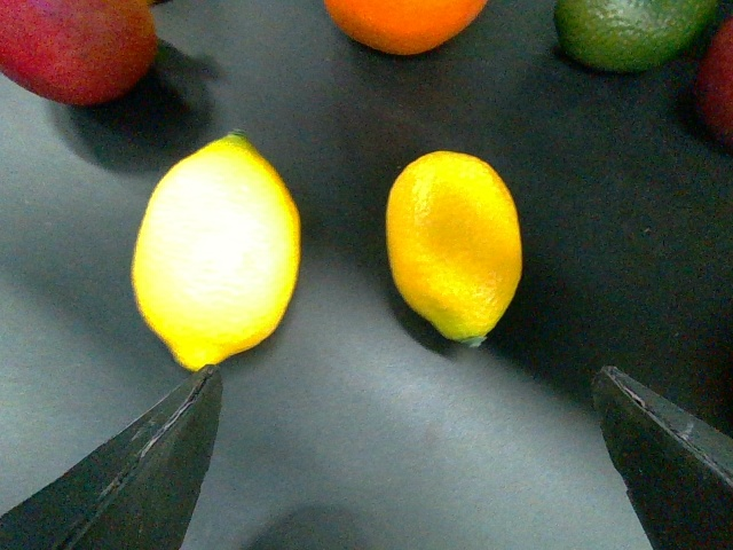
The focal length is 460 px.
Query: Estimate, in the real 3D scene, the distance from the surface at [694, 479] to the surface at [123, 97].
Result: 27.9 cm.
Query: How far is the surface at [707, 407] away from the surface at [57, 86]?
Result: 32.4 cm.
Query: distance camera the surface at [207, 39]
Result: 25.4 cm.
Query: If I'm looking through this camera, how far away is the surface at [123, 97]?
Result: 24.0 cm.
